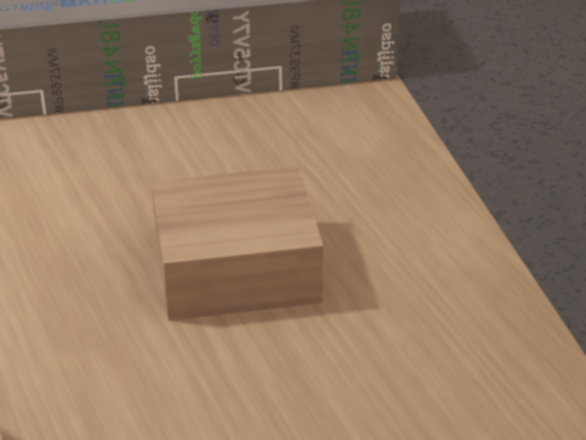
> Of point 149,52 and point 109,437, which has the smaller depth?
point 109,437
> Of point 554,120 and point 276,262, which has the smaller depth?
point 276,262
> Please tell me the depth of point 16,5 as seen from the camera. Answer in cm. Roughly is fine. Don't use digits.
forty-six centimetres
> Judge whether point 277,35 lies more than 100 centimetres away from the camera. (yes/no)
no
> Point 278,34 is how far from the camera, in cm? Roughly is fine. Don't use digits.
forty-seven centimetres
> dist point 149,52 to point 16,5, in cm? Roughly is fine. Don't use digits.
five centimetres
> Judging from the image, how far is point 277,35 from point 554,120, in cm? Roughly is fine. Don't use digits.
ten centimetres
